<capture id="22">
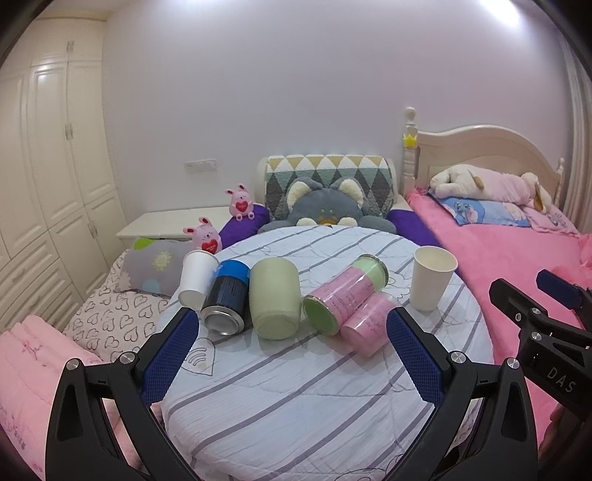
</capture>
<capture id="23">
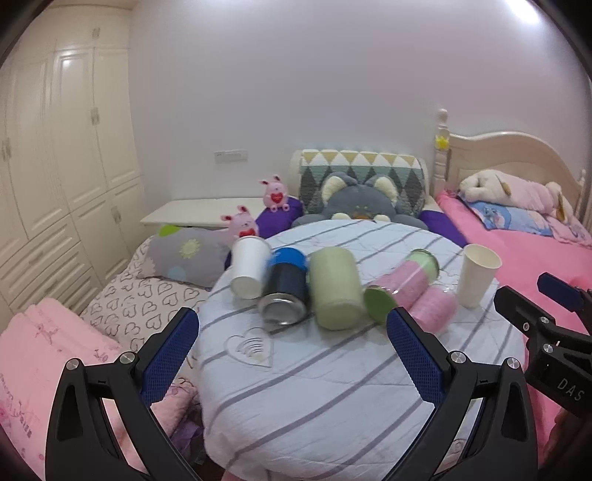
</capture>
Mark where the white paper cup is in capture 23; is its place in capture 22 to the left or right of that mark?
right
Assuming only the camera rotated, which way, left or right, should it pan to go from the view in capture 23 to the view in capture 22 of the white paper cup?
left
